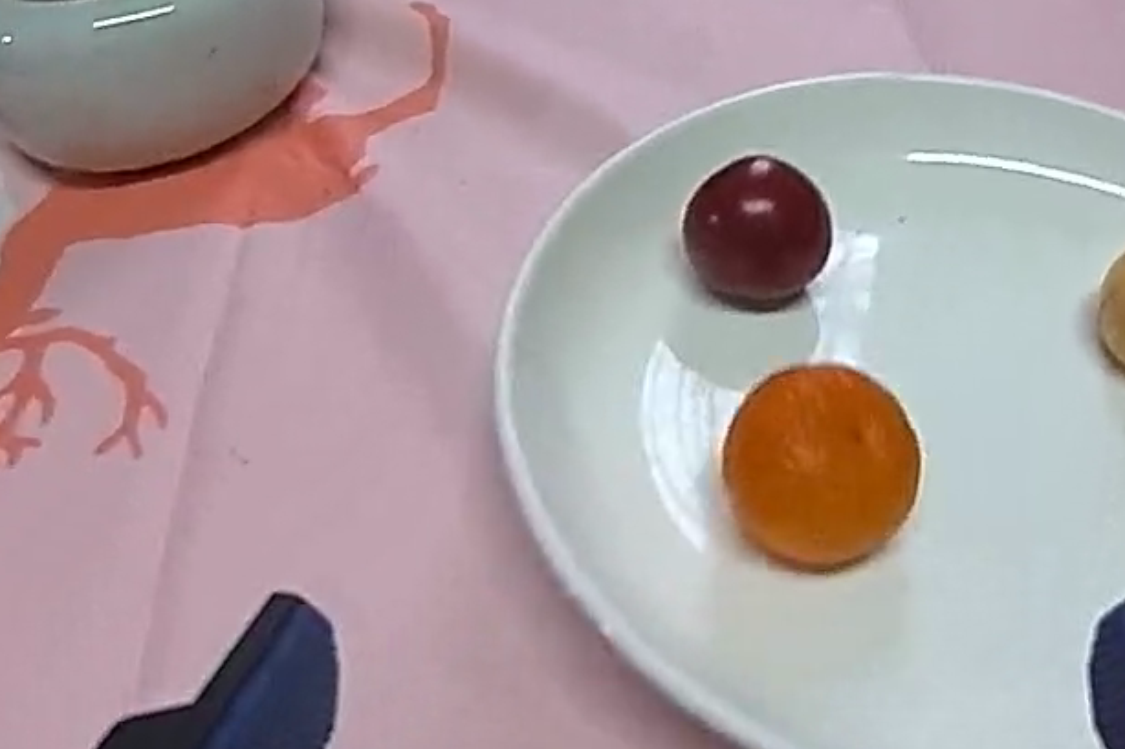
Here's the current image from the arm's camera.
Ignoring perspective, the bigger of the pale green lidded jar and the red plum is the pale green lidded jar.
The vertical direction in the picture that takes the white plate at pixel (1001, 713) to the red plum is up.
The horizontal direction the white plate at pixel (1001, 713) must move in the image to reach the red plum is left.
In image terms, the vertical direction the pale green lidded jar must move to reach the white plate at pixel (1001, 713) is down.
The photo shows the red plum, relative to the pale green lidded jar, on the right.
